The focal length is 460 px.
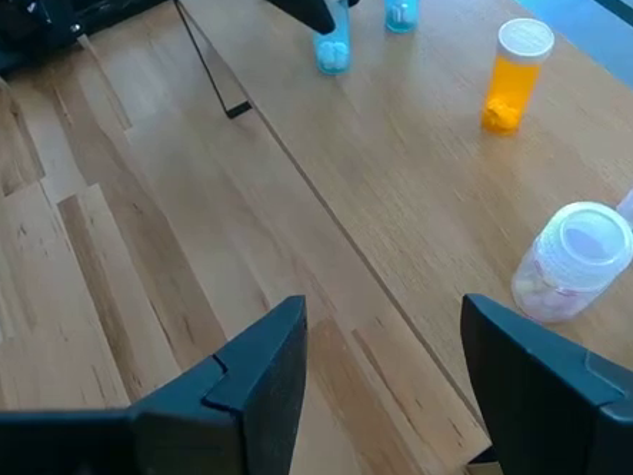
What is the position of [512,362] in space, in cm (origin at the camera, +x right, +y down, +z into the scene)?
(3.4, 2.2, 7.9)

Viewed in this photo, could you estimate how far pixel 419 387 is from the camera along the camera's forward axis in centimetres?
35.0

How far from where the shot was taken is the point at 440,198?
25.2cm

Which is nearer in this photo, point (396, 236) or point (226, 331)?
point (396, 236)

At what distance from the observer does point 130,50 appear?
0.56 m

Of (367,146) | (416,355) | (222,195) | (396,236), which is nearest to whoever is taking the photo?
(396,236)

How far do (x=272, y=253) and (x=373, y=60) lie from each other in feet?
0.62

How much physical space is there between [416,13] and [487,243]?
171 millimetres

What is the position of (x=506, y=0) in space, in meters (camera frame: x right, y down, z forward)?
(0.133, -0.165, 0.311)

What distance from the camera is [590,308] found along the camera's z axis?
214 millimetres

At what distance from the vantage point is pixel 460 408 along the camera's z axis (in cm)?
33.8

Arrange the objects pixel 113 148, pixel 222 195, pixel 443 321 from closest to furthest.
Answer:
1. pixel 443 321
2. pixel 222 195
3. pixel 113 148

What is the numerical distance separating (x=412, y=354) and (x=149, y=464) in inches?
13.53

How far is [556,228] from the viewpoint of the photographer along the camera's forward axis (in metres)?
0.17

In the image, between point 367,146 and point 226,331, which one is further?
point 226,331

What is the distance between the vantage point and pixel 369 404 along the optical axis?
34.9 centimetres

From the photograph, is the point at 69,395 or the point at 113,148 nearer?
the point at 69,395

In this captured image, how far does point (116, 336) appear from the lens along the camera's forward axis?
0.40 metres

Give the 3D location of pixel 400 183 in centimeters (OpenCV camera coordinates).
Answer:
(4.8, -3.0, 26.0)

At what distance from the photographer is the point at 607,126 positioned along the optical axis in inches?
10.12

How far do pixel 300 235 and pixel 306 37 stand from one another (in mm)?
169

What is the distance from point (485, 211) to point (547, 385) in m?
0.19

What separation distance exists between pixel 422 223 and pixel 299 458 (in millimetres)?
204
